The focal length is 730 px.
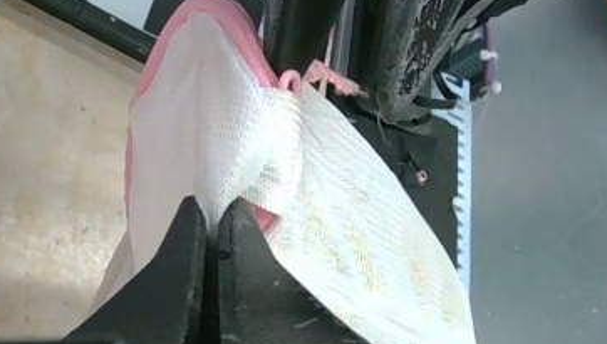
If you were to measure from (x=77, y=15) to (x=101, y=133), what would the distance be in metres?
0.067

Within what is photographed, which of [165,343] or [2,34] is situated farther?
[2,34]

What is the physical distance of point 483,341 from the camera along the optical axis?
51.1 cm

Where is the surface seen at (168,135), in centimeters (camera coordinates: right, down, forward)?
(-3.1, -0.8, 16.2)

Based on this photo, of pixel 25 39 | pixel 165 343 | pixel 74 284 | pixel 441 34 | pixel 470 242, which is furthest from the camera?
pixel 470 242

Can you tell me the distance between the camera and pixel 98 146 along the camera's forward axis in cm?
39.0

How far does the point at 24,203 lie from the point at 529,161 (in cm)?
40.9

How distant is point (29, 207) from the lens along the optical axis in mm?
357

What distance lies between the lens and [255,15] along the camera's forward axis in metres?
0.462

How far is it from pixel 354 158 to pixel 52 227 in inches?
8.61

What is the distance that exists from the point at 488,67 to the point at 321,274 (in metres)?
0.479

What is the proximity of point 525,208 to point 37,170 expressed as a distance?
38.0 cm

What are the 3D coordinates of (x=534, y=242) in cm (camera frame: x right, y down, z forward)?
(17.3, 5.2, 57.7)

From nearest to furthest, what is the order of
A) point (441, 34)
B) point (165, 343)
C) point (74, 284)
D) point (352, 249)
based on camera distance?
point (165, 343)
point (441, 34)
point (352, 249)
point (74, 284)

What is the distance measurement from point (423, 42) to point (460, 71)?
0.457 metres

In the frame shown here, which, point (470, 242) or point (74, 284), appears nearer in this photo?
point (74, 284)

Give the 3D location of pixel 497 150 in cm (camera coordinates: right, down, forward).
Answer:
(15.0, -1.8, 59.0)

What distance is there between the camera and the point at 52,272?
13.95 inches

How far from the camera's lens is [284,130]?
14.6cm

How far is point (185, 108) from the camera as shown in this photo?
15.8 cm

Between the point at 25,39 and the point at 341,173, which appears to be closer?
the point at 341,173

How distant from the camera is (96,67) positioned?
405mm

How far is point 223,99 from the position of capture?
0.484 feet
